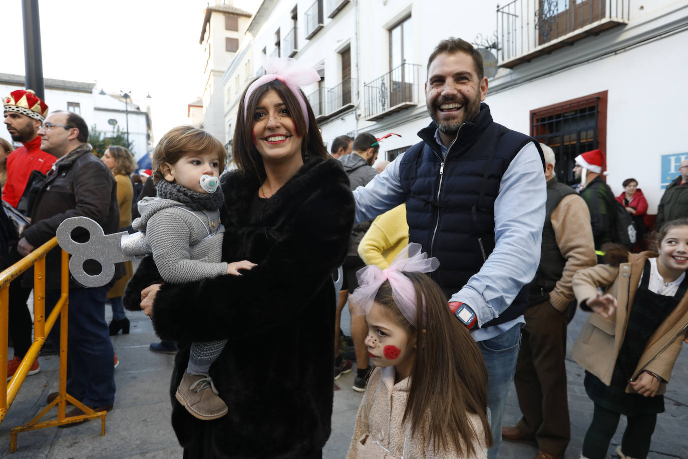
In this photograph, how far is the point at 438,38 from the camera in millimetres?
10516

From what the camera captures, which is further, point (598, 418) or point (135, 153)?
point (135, 153)

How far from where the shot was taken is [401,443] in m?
1.49

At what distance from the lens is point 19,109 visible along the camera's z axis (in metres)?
3.89

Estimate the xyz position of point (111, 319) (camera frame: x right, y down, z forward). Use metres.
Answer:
(-2.80, 1.09, 5.50)

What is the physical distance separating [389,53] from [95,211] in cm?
1151

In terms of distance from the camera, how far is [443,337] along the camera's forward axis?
4.75 ft

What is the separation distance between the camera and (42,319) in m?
2.62

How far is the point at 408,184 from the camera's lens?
2070 millimetres

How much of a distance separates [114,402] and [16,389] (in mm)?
1618

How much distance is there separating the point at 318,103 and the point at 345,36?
3374mm

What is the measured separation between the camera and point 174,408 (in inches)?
64.1

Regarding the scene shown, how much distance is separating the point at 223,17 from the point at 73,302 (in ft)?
129

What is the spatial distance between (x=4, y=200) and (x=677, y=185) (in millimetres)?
7704

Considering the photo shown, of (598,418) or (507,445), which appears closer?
(598,418)

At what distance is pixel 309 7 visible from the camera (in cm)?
1775

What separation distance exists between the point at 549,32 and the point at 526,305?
7474mm

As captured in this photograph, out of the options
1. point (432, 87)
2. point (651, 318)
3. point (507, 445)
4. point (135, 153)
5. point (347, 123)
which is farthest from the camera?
point (135, 153)

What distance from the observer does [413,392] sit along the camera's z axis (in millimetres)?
1465

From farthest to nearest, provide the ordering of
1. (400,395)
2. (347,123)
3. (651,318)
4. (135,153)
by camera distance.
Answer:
(135,153) → (347,123) → (651,318) → (400,395)

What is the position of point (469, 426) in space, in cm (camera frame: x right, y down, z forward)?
(39, 61, 141)

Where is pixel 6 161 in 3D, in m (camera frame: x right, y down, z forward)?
(-3.28, -0.66, 4.43)

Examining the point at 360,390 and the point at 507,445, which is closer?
the point at 507,445
